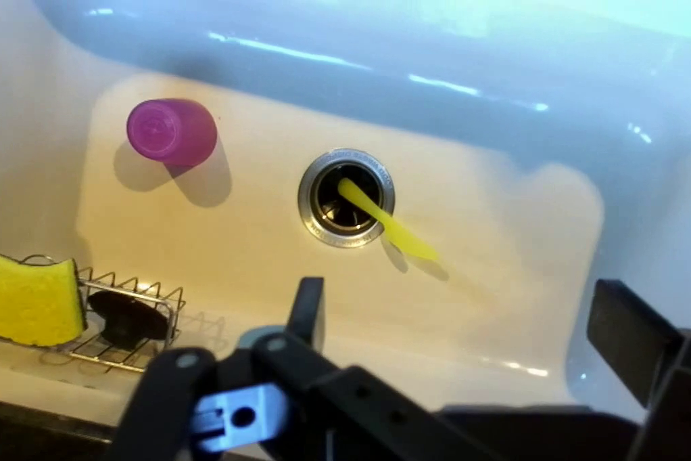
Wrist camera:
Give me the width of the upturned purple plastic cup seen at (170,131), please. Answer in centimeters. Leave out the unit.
9.8

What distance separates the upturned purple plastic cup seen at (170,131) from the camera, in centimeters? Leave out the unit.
47.7

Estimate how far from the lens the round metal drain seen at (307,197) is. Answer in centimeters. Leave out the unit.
57.9

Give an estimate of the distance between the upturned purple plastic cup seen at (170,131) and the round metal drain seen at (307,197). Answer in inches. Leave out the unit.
6.6

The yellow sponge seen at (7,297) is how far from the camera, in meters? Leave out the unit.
0.423

